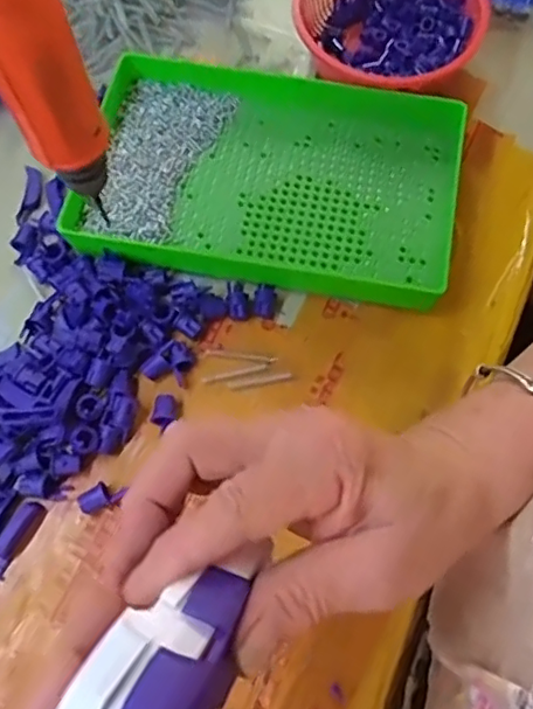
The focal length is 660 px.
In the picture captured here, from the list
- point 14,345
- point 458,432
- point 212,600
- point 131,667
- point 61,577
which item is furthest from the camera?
point 14,345

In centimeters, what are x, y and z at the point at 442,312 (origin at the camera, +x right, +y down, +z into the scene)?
(11.4, -2.7, 42.3)

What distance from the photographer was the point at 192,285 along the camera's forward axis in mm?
428

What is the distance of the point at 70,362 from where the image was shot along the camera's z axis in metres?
0.404

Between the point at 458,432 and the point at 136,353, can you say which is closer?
the point at 458,432

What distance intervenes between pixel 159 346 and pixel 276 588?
0.707ft

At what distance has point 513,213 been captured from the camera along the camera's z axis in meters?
0.448

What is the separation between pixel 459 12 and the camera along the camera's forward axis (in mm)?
458

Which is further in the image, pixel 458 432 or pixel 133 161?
pixel 133 161

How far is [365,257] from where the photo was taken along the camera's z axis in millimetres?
426

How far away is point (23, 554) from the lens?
1.278ft

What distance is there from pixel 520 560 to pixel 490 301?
197mm

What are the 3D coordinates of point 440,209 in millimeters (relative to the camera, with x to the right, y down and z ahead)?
(117, -98, 436)

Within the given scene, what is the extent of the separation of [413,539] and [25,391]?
25.3 cm

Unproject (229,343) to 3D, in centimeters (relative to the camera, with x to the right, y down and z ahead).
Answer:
(-2.3, -0.7, 42.3)

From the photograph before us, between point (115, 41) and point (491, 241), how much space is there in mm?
319

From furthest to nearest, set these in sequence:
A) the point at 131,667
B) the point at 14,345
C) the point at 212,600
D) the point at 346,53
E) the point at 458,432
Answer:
the point at 346,53 > the point at 14,345 > the point at 458,432 > the point at 212,600 > the point at 131,667

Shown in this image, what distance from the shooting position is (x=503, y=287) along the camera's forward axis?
0.428 metres

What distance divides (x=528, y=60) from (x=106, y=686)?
20.04 inches

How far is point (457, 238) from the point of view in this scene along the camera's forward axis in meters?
0.441

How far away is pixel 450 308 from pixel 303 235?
107 mm

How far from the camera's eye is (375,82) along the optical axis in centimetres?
44.0
